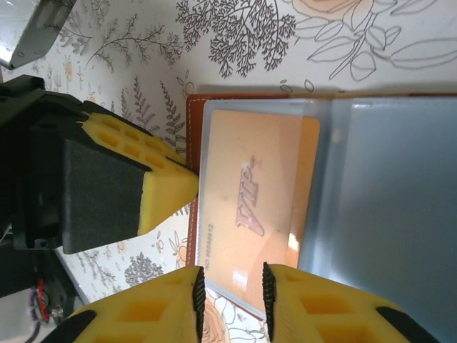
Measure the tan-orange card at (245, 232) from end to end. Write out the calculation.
True size ≈ 8.9 cm
Endpoints: (234, 302), (265, 113)
Size in the image = √((265 - 234)² + (302 - 113)²) = 192 px
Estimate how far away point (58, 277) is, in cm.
31.2
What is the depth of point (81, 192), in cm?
11.6
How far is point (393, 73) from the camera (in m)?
0.093
